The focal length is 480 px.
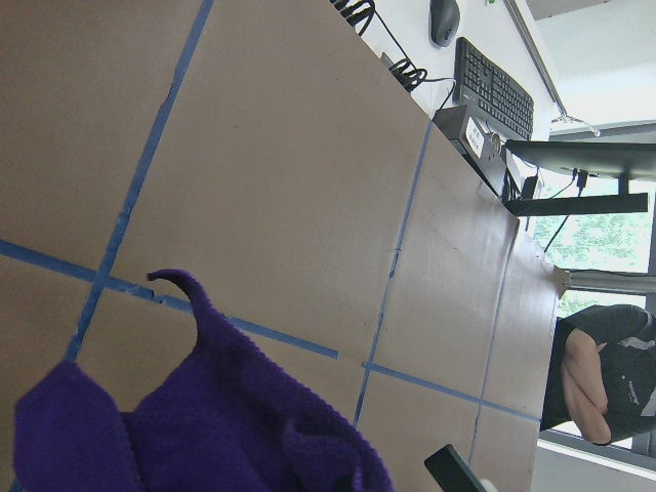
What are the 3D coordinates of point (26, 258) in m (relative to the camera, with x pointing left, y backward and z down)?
(0.220, -0.346, 0.007)

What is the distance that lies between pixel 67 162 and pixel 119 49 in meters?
0.10

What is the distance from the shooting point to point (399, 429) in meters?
0.73

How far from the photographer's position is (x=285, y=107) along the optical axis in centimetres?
53.2

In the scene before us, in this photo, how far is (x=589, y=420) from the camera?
1762 mm

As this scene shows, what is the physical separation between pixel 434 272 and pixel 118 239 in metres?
0.53

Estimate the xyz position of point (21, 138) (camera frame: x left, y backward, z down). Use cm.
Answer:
(22.1, -34.1, -7.9)

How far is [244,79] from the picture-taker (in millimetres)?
488

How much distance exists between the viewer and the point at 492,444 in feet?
3.33

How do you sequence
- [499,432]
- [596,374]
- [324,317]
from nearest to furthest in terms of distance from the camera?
1. [324,317]
2. [499,432]
3. [596,374]

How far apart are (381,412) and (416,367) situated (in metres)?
0.11

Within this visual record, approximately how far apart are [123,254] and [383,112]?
0.42 meters

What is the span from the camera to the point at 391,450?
71.8cm

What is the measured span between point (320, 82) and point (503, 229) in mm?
605

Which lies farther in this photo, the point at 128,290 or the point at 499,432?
the point at 499,432

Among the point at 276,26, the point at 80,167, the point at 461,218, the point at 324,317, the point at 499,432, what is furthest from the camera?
the point at 499,432

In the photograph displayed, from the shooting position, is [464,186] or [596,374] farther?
[596,374]

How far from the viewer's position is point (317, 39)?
1.856 ft

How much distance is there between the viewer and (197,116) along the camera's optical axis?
44.8 cm

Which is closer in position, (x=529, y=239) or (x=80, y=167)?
(x=80, y=167)

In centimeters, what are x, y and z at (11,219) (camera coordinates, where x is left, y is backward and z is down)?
(22.5, -33.8, -2.1)

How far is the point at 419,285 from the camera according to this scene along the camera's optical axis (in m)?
0.76

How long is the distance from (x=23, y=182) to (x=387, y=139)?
1.539 ft
